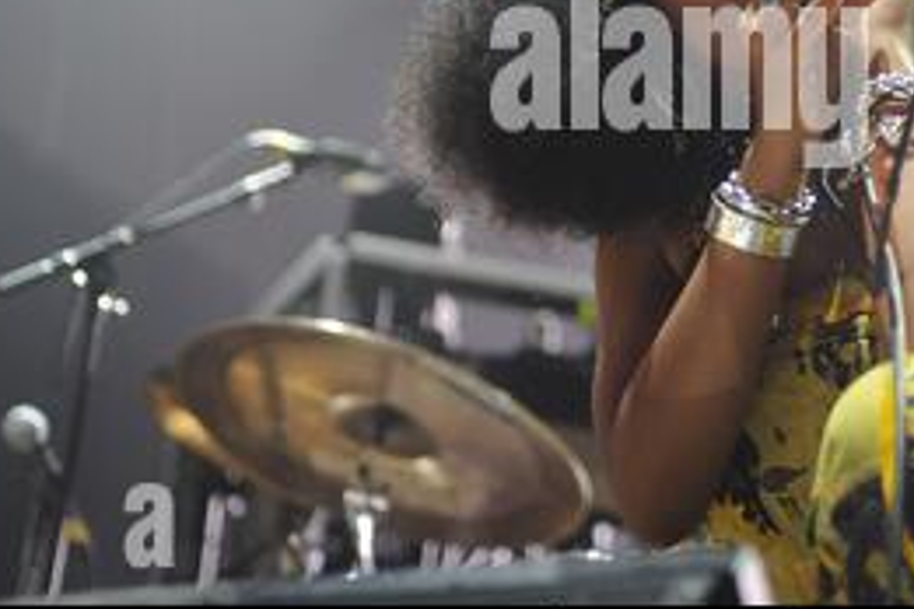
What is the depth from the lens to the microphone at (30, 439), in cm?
333.6
